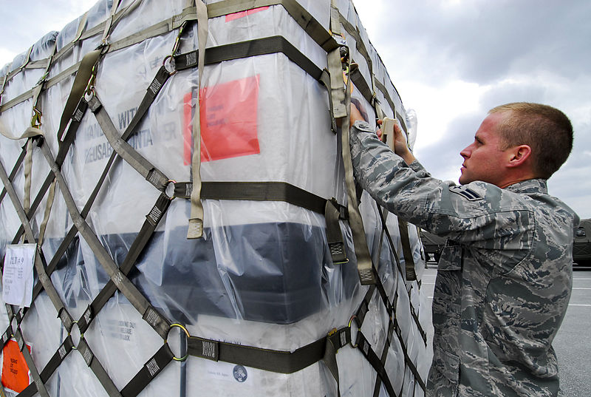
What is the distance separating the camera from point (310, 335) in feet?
3.82

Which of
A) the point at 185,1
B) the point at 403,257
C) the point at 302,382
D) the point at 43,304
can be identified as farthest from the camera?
the point at 403,257

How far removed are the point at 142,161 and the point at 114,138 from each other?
22cm

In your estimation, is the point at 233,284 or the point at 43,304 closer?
the point at 233,284

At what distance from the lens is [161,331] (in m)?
1.27

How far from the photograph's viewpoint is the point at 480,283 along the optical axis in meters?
1.29

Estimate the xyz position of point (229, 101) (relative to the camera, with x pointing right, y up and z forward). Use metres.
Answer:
(-0.21, 0.31, 1.17)

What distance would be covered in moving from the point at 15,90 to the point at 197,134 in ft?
5.90

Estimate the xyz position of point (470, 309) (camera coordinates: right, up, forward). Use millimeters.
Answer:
(614, -388, 1286)

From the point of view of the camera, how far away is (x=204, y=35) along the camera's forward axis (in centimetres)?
119

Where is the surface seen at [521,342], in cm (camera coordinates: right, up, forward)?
(74, -47, 121)

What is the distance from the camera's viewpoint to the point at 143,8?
1478 millimetres

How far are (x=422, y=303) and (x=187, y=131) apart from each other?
2.33m

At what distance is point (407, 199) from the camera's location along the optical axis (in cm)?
119

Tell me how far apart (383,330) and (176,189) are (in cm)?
118

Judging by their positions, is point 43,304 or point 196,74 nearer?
point 196,74

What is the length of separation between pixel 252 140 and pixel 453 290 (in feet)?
3.16

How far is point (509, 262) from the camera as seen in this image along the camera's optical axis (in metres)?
1.21

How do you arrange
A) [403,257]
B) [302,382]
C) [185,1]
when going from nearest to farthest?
[302,382] → [185,1] → [403,257]

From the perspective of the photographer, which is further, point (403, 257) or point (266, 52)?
point (403, 257)

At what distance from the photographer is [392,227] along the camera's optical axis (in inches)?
83.1

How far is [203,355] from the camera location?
3.87 ft

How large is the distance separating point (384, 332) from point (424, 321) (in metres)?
1.17
